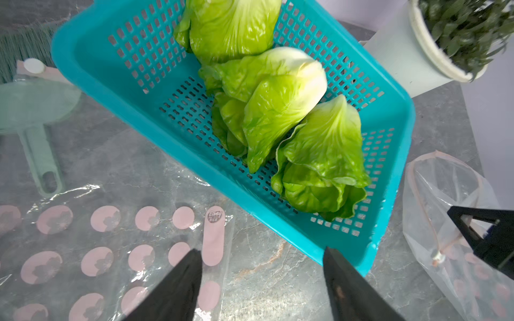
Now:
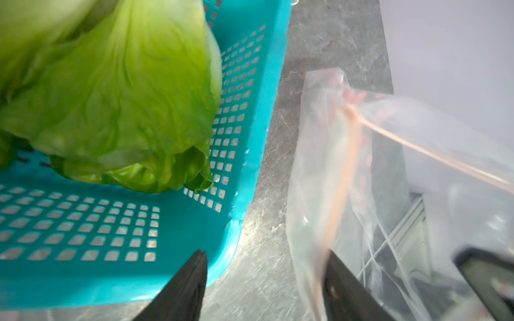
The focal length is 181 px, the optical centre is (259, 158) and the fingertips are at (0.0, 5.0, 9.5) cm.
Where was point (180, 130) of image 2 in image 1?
[361, 176]
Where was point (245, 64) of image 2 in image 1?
[375, 147]
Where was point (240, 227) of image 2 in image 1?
[375, 250]
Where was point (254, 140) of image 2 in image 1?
[389, 195]
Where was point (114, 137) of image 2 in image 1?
[341, 170]
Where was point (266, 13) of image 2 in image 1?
[395, 121]
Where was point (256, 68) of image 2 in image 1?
[387, 151]
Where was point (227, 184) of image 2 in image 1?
[364, 219]
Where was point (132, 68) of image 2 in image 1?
[341, 141]
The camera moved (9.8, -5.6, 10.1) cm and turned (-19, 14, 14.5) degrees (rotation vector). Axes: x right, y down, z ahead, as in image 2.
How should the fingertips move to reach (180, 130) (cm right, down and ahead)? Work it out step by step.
In image 1: (361, 176)
Lens distortion: small
With the camera's turn undone = (361, 176) rotated by (19, -14, -14.5) degrees = (306, 97)
Disparity in x = 306 − 180 = 126 px
Pixels from centre = 306 − 259 = 47 px
Depth = (focal length × move right − pixels from centre × move ahead) / disparity = (181 × 9.8 − 47 × 10.1) / 126 = (1773.8 − 474.7) / 126 = 1299.1 / 126 = 10.3 cm
Right of the camera = (x − centre x) × depth / focal length = (180 − 259) × 10.3 / 181 = -4.5 cm
Down from the camera = (y − centre y) × depth / focal length = (130 − 158) × 10.3 / 181 = -1.6 cm
Offset = (right, down, depth) − fingertips = (-4.5, -1.6, 10.3) − (0.0, 5.0, 9.5) = (-4.5, -6.6, 0.8) cm
Between the fingers? no
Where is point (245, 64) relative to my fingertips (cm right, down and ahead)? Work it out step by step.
In image 1: (375, 147)
Lens distortion: small
With the camera's turn undone = (375, 147) rotated by (19, -14, -14.5) degrees = (315, 65)
Disparity in x = 315 − 245 = 70 px
Pixels from centre = 315 − 259 = 56 px
Depth = (focal length × move right − pixels from centre × move ahead) / disparity = (181 × 9.8 − 56 × 10.1) / 70 = (1773.8 − 565.6) / 70 = 1208.2 / 70 = 17.3 cm
Right of the camera ≈ -1.3 cm
Down from the camera ≈ -8.5 cm
Offset = (right, down, depth) − fingertips = (-1.3, -8.5, 17.3) − (0.0, 5.0, 9.5) = (-1.3, -13.5, 7.8) cm
Between the fingers? no
